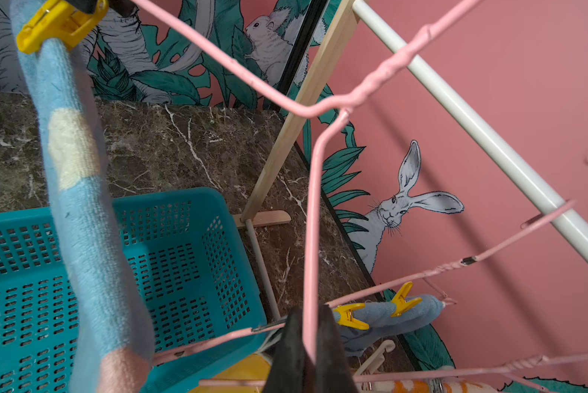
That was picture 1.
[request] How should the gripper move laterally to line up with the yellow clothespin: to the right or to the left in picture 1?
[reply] left
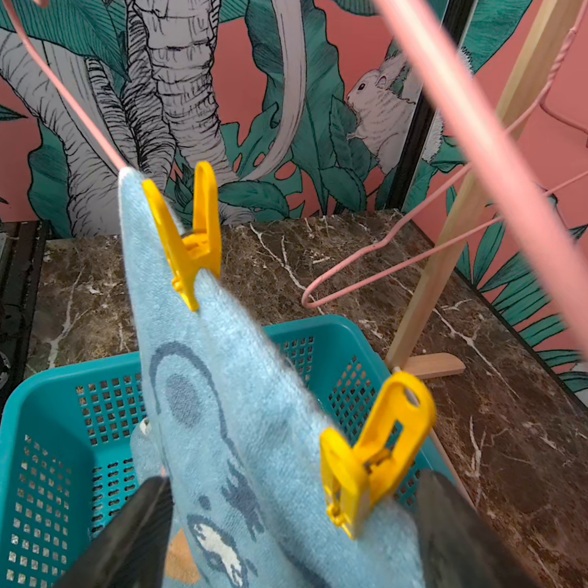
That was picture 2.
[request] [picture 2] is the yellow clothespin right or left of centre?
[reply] left
